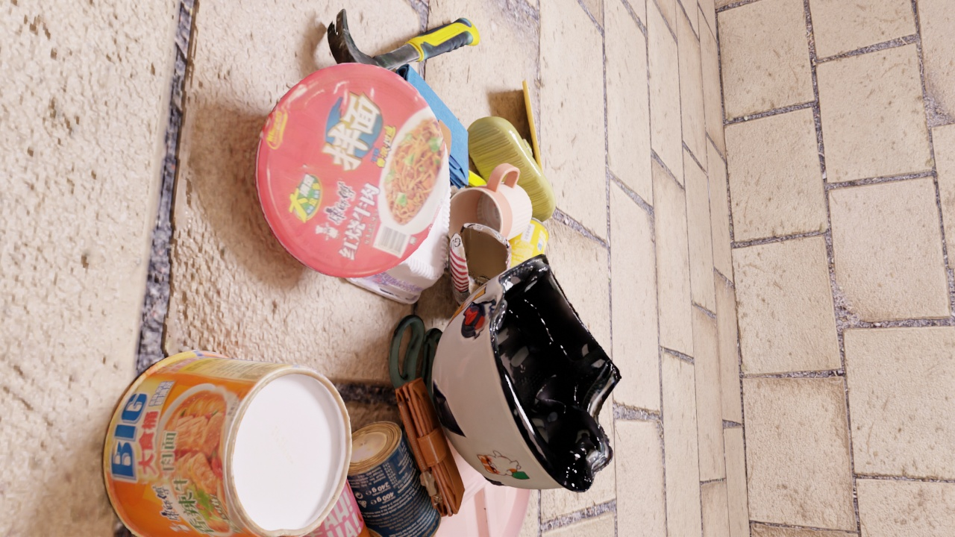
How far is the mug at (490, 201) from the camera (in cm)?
89.5
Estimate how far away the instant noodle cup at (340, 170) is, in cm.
63.9
